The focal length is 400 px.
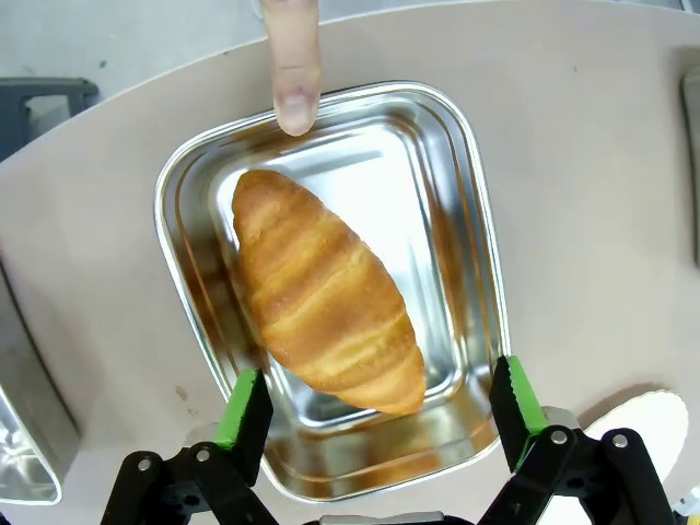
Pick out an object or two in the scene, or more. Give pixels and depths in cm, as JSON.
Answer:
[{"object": "container", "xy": [473, 219], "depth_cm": 16.0}]

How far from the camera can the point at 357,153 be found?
0.192 metres

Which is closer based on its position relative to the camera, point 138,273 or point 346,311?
point 346,311

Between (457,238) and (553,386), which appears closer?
(457,238)

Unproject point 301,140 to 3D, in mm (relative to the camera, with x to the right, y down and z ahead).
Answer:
(-24, -62, 185)

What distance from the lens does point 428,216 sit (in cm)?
20.3

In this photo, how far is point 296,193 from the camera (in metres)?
0.170

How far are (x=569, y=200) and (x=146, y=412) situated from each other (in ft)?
0.966

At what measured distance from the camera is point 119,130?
0.578 ft

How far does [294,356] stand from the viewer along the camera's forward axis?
170mm

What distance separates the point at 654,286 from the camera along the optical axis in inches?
9.33

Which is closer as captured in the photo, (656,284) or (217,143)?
(217,143)

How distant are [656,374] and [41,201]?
471 mm

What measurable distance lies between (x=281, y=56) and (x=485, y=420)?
198 mm

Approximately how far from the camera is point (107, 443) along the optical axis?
22.3cm

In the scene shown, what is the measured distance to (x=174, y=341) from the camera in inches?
8.24

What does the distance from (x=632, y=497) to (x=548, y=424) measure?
3.5 centimetres

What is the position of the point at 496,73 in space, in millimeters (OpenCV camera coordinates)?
(80, -106, 189)
